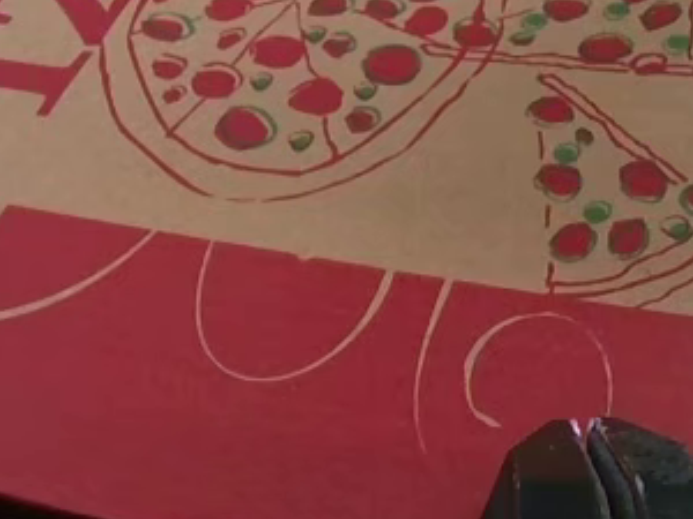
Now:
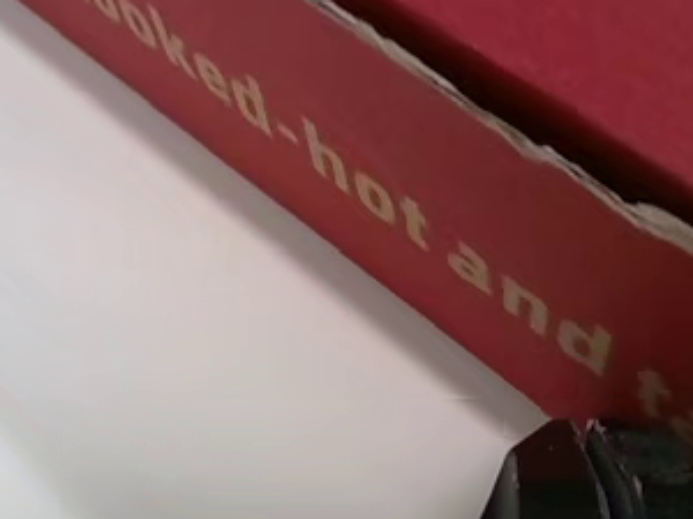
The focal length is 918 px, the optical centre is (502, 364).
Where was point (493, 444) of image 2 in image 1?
out of view
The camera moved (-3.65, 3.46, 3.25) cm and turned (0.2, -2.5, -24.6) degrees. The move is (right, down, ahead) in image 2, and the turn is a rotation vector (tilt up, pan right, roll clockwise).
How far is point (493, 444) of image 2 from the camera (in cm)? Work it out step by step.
Same point in image 1: out of view, so can't triangulate
Depth by eye ≈ 11.4 cm
